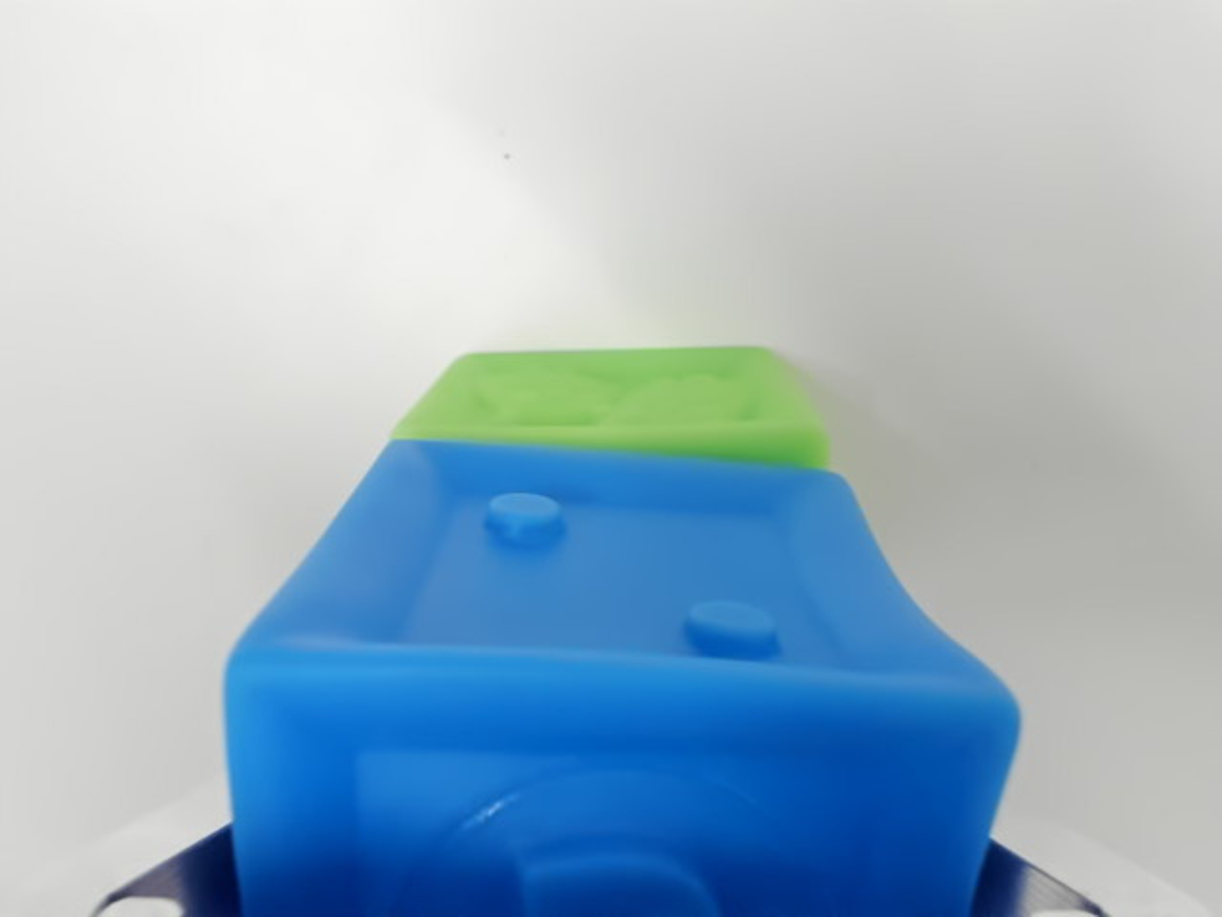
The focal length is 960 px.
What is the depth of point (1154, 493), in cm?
17.4
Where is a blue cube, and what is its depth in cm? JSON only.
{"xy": [621, 669], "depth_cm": 6.9}
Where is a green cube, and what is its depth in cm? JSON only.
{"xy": [621, 405], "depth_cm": 13.3}
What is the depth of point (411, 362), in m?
0.167
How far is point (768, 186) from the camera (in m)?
0.158
